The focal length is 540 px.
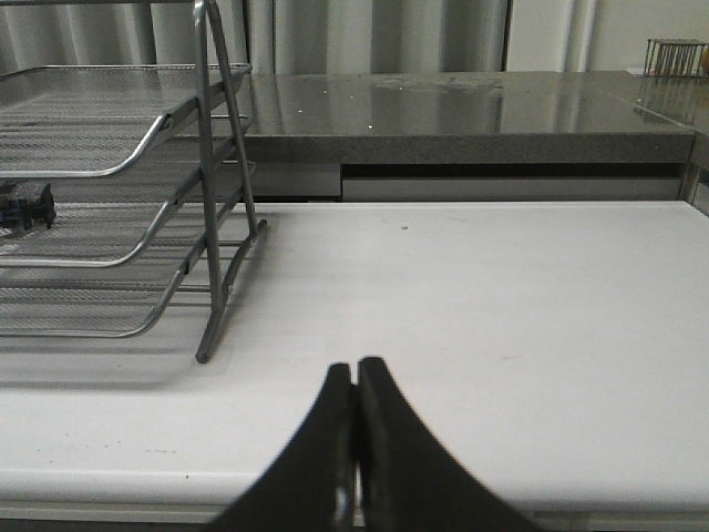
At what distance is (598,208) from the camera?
721mm

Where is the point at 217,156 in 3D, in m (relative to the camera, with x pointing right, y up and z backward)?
(-0.123, 0.089, -0.505)

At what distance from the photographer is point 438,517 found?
0.200ft

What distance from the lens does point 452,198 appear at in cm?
75.6

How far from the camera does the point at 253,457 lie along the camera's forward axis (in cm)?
34.9

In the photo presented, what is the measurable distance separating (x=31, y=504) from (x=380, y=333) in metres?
0.273

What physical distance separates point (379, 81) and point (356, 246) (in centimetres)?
63.8

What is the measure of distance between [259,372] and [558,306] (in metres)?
0.279

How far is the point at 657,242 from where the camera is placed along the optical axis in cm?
63.0

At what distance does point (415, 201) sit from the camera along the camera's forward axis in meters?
0.758

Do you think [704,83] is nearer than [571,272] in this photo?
No

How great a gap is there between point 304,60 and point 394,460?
1322mm

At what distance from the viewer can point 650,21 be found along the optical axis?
1182 mm

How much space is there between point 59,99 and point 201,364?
1.281 feet

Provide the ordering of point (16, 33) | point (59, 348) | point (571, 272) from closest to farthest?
1. point (59, 348)
2. point (571, 272)
3. point (16, 33)

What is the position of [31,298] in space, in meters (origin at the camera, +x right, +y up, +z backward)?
(-0.299, -0.043, -0.515)

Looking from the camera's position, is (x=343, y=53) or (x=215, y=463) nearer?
(x=215, y=463)

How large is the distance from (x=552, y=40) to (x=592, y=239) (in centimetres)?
74.6

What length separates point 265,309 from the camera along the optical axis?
1.669 ft

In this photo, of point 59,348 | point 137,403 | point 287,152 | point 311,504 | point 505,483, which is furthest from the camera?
point 287,152

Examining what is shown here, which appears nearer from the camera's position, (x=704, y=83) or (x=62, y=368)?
(x=62, y=368)

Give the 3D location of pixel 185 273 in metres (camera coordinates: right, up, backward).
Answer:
(-0.129, -0.016, -0.427)

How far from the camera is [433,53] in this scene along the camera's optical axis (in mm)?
1258
